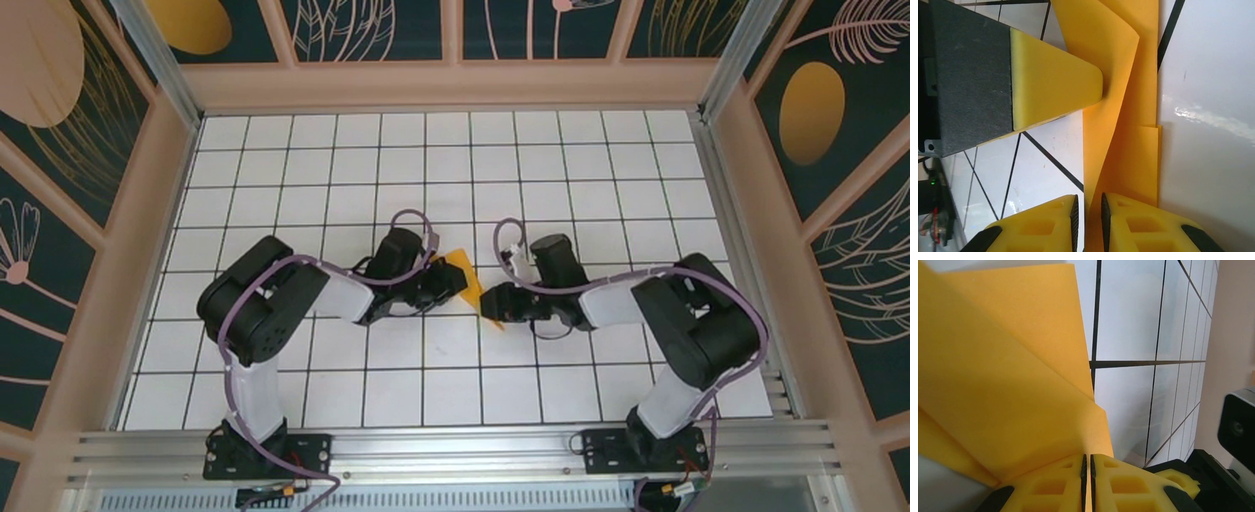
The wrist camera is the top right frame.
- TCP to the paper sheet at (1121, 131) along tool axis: 17 millimetres
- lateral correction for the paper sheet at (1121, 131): right: 14 millimetres
